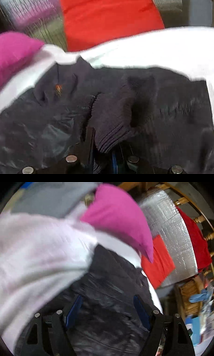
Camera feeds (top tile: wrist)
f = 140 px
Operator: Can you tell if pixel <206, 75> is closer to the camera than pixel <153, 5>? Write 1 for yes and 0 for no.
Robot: 1
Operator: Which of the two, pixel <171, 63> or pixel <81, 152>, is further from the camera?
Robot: pixel <171, 63>
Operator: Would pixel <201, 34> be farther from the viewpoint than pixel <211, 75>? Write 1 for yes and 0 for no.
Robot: 1
